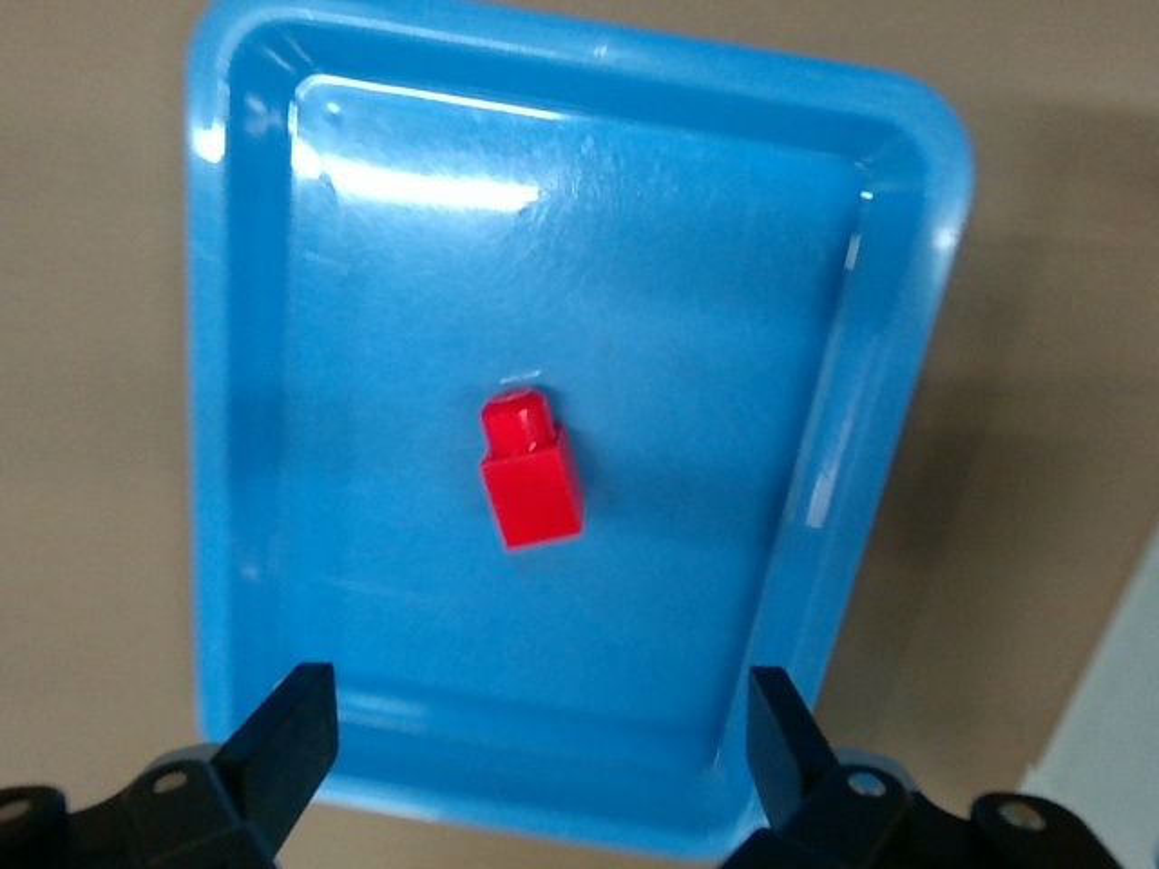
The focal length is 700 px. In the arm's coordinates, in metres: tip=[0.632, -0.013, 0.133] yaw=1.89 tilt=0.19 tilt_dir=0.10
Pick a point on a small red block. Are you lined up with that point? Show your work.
Small red block: at (531, 477)
Where the gripper would land: (569, 530)
Gap right in the picture ≈ -0.014 m
Gap up in the picture ≈ 0.022 m
Picture right, in the arm's axes = (cos(yaw), sin(yaw)) = (cos(1.89), sin(1.89)) = (-0.314, 0.949)
Picture up, in the arm's axes = (-sin(yaw), cos(yaw)) = (-0.949, -0.314)
Move = gap right × picture right + gap up × picture up = -0.014 × (-0.314, 0.949) + 0.022 × (-0.949, -0.314) = (-0.016, -0.020) m
Target = tip + move = (0.632, -0.013) + (-0.016, -0.020) = (0.616, -0.033) m
Distance to move = √((-0.016)² + (-0.020)²) = 0.026 m
Lined up (within 0.02 m)? 0.026 ≥ 0.02, so no
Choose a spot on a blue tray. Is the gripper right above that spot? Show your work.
Blue tray: at (218, 453)
Where the gripper would land: (569, 530)
Gap right in the picture ≈ -0.134 m
Gap up in the picture ≈ 0.032 m
Picture right, in the arm's axes = (cos(yaw), sin(yaw)) = (cos(1.89), sin(1.89)) = (-0.314, 0.949)
Picture up, in the arm's axes = (-sin(yaw), cos(yaw)) = (-0.949, -0.314)
Move = gap right × picture right + gap up × picture up = -0.134 × (-0.314, 0.949) + 0.032 × (-0.949, -0.314) = (0.012, -0.137) m
Target = tip + move = (0.632, -0.013) + (0.012, -0.137) = (0.644, -0.150) m
Distance to move = √(0.012² + (-0.137)²) = 0.138 m
Lined up (within 0.02 m)? 0.138 ≥ 0.02, so no
